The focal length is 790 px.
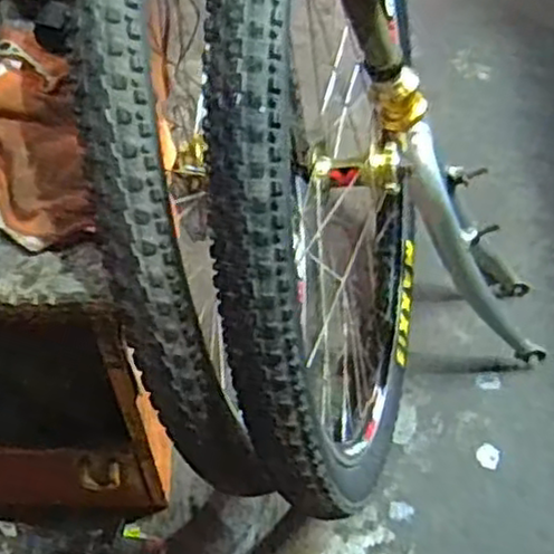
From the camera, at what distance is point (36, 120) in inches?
23.48

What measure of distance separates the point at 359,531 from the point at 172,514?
0.725 feet

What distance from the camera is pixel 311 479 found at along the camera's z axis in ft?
1.930

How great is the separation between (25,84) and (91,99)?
148mm

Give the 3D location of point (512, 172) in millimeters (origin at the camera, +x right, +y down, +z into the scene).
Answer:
(350, -154, 1248)

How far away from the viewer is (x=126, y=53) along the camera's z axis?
48.4 cm

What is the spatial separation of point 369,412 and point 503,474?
0.212 metres

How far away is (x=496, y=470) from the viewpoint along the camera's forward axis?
97.2 centimetres

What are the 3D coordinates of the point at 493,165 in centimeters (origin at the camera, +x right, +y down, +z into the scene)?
(32.7, -16.7, 126.6)

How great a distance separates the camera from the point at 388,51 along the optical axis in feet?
2.346

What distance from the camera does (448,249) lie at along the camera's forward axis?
0.837 metres

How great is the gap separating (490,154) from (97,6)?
90.9 cm

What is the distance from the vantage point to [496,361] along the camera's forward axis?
3.413 ft

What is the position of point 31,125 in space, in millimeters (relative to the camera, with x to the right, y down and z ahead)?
(-188, -115, 593)

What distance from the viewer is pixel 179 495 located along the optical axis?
92.5 centimetres

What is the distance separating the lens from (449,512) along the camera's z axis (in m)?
0.944

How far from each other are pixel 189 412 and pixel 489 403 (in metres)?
0.568
